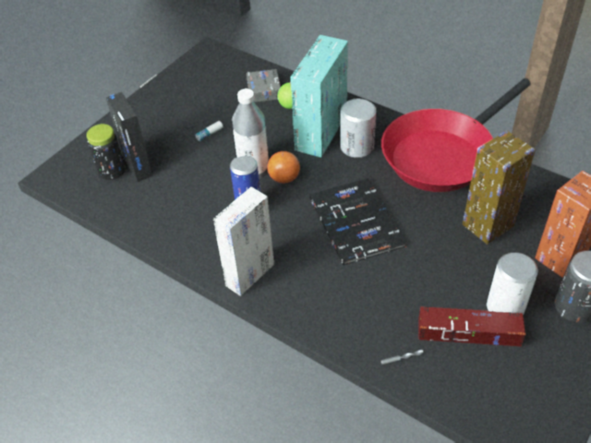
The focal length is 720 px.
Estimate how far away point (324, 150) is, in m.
1.606
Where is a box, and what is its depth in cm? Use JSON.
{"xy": [319, 94], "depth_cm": 146.7}
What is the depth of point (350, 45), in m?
3.388
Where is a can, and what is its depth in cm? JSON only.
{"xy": [512, 283], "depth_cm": 121.0}
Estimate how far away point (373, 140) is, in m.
1.579
